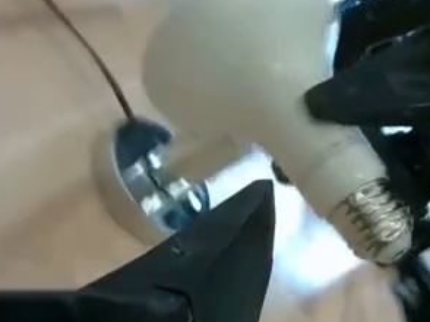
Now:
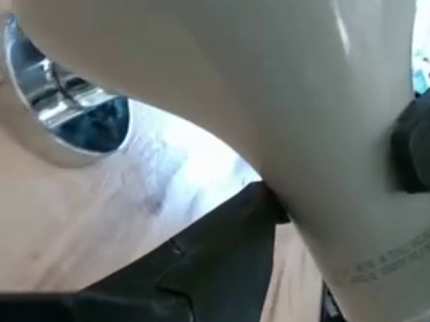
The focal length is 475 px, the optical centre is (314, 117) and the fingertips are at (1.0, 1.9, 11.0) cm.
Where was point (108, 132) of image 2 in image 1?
[197, 215]
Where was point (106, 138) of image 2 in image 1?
[195, 218]
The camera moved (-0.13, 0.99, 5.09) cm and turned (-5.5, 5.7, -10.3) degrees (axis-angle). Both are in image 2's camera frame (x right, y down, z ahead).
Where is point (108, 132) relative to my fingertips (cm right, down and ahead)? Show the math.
In image 1: (197, 215)
Lens distortion: small
Without the rotation = (197, 215) rotated by (5.5, -5.7, 10.3) degrees = (136, 144)
Shift in x = 136 - 108 = 28 px
Pixels from centre = 136 - 314 = -178 px
Depth = (focal length * move right - pixels from centre * move ahead) / shift = (475 * (-0.13) - (-178) * 5.09) / 28 = (-61.75 - (-906.02)) / 28 = 844.27 / 28 = 30.2 cm
Right of the camera = (x - centre x) * depth / focal length = (108 - 314) * 30.2 / 475 = -13.1 cm
Down from the camera = (y - centre y) * depth / focal length = (132 - 117) * 30.2 / 475 = 1.0 cm
Offset = (right, down, depth) - fingertips = (-13.1, 1.0, 30.2) - (1.0, 1.9, 11.0) = (-14.1, -0.9, 19.2) cm
Between the fingers? no
